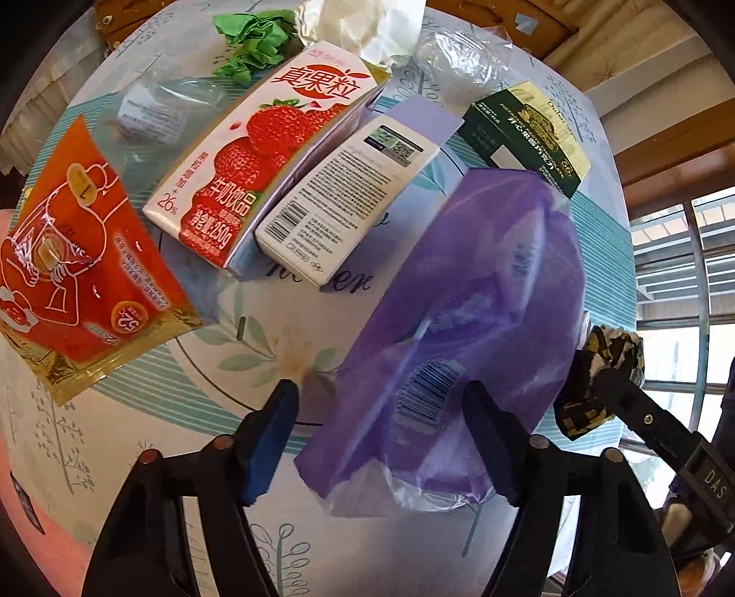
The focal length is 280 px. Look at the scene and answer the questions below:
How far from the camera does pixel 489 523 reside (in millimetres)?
154

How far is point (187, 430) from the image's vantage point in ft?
0.380

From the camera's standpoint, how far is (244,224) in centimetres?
9.5

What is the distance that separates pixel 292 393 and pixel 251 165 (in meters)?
0.094

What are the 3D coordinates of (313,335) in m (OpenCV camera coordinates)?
(-0.033, 0.010, 0.136)

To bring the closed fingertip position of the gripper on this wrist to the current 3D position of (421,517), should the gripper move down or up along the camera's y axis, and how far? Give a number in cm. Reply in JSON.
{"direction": "down", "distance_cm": 9.1}

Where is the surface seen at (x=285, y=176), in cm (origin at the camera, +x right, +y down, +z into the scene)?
(-3.8, -5.6, 10.0)

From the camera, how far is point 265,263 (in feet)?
0.432

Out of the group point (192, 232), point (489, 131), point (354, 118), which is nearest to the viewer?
point (192, 232)

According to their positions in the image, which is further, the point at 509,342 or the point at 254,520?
the point at 254,520

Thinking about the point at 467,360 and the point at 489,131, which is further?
the point at 489,131

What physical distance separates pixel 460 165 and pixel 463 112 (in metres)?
0.059

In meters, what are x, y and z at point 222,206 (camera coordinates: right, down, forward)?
(-0.061, -0.042, 0.091)

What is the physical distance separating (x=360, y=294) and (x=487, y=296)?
0.071 metres

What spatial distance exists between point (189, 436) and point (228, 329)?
0.065 metres

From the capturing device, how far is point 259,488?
0.068m

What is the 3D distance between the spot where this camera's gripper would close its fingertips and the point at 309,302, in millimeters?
54

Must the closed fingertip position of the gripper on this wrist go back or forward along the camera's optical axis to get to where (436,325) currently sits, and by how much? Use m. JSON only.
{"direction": "back", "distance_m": 0.042}

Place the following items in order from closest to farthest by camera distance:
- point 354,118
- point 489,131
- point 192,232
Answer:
point 192,232 → point 354,118 → point 489,131

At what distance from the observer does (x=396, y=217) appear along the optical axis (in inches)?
5.93

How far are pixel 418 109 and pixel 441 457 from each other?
16.2 centimetres

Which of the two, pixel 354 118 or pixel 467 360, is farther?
pixel 354 118

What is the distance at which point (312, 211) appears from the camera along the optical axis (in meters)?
0.105

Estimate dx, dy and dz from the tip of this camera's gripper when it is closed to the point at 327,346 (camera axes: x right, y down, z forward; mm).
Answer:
(-26, -20, 7)

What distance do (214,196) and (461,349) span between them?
10.9cm

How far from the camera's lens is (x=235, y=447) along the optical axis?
0.070 metres

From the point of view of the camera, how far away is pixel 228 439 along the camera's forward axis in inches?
2.85
